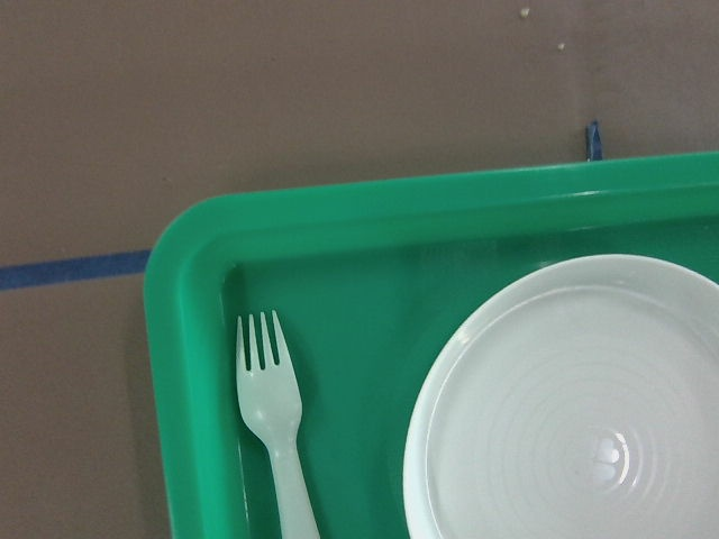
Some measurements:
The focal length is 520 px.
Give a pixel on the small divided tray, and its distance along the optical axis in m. I can't tell, because I don't see any small divided tray.
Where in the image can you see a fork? x=271, y=416
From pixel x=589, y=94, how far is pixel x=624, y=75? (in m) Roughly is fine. ~0.02 metres.
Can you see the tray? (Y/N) Y.
